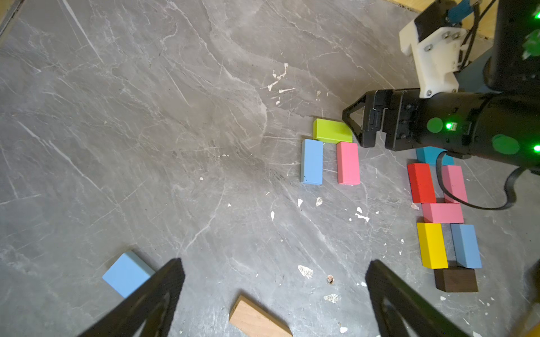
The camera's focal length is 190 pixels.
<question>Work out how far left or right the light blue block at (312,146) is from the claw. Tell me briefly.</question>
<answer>6.1 cm to the right.</answer>
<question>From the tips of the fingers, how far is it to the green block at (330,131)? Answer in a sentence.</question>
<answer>The green block at (330,131) is 23.6 cm away.</answer>
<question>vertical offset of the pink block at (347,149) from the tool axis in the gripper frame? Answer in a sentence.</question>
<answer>It's 2.4 cm down in the gripper's frame.</answer>
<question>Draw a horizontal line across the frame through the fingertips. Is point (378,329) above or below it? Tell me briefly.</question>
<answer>Point (378,329) appears below the fingertips in the frame.</answer>
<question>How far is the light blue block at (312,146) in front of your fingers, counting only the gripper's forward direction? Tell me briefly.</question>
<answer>Looks like 19.7 cm.</answer>
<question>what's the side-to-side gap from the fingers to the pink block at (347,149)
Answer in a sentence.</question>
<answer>It comes to 11.7 cm to the right.</answer>
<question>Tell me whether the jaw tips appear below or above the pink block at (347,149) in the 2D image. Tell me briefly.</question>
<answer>The jaw tips appear below the pink block at (347,149) in the 2D image.</answer>
